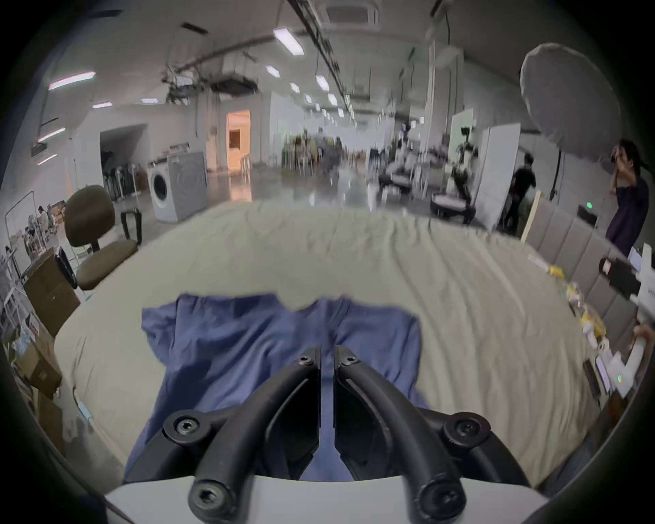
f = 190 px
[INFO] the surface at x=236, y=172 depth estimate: 5.55 metres
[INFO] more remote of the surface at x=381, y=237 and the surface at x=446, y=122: the surface at x=446, y=122
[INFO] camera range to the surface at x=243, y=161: 5.50 metres
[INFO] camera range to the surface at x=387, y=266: 0.51 metres
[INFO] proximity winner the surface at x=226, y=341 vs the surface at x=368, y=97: the surface at x=226, y=341
